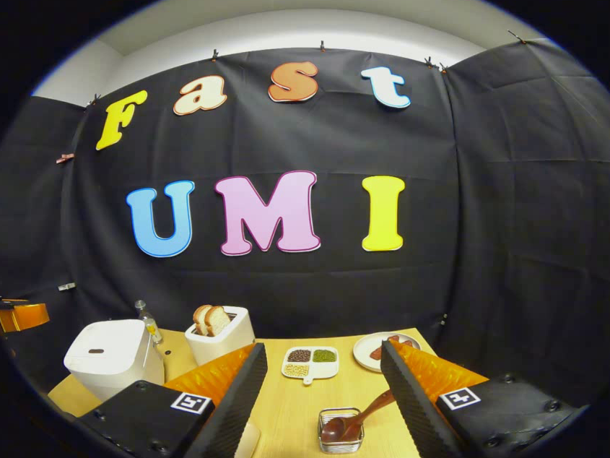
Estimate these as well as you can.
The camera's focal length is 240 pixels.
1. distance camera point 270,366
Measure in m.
Approximately 0.543 m.
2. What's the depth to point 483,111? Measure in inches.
Approximately 25.0 in.
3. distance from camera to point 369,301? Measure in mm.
Approximately 823 mm.
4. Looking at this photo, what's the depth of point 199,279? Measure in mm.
Approximately 788 mm.
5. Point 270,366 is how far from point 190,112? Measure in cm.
Approximately 104.1 cm.
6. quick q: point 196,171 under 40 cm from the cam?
No.
